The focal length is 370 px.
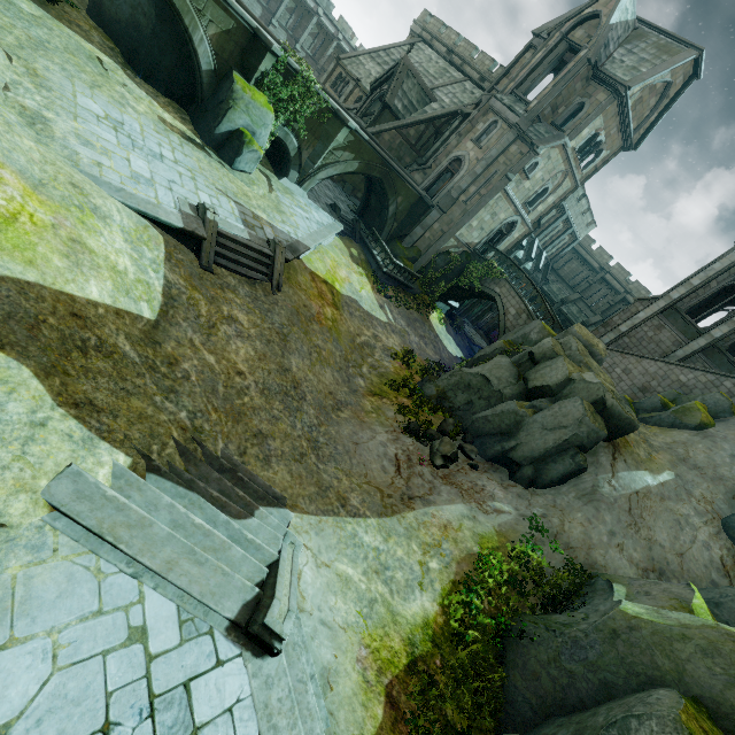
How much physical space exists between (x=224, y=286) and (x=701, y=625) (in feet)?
51.7

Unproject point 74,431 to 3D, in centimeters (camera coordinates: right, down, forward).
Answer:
(-472, 102, 591)

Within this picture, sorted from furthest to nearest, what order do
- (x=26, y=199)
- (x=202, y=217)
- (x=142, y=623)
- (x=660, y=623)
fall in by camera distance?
(x=202, y=217)
(x=660, y=623)
(x=26, y=199)
(x=142, y=623)

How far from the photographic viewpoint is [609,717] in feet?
21.6

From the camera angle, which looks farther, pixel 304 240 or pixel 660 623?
pixel 304 240

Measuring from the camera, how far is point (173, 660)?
16.6 feet

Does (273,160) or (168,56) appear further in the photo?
(273,160)

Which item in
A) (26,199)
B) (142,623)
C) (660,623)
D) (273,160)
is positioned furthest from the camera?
(273,160)

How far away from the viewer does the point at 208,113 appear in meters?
16.9

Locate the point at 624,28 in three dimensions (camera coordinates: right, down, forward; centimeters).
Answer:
(1707, -2257, 2444)

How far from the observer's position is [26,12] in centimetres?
1307

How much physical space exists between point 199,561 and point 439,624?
6.47 m

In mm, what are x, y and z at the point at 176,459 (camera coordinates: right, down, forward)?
(-3854, 1863, 7406)

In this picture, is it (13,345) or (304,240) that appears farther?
(304,240)

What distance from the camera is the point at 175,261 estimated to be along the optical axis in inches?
444

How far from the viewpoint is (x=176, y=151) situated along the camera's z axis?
1461cm

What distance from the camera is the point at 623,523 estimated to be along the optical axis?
13.0 meters

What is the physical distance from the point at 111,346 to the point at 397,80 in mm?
31360

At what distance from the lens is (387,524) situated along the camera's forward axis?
10.8m

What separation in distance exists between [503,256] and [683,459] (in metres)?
18.7

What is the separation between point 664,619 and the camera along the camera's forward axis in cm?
856

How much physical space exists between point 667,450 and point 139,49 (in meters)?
29.4

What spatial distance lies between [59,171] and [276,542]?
10.1m
